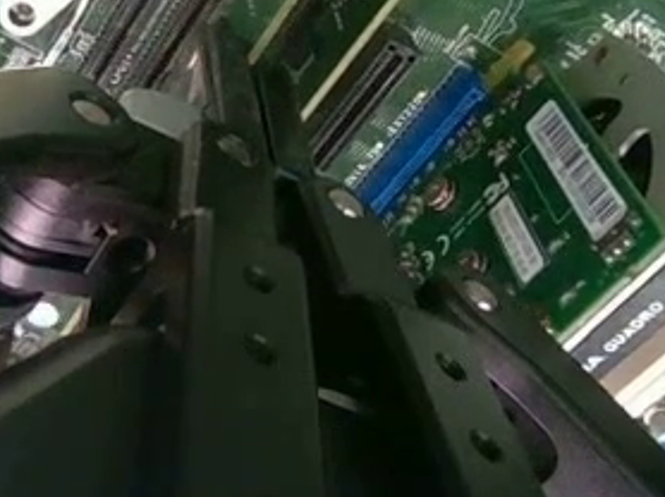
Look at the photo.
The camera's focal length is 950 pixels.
Query: I'd like the distance from the camera to the surface at x=123, y=290. Use cm.
Result: around 11.4 cm
Query: What is the true 3D distance from the surface at x=123, y=290 to the surface at x=415, y=467, in cm?
Result: around 4.2 cm
Query: Estimate the camera's range to the surface at x=592, y=249. Use cm.
Result: around 15.4 cm
Query: The surface at x=438, y=235 is how far from the camera, in cm?
Result: around 18.9 cm
Query: Is distance camera to the surface at x=415, y=467 smaller than 7 cm?
Result: no
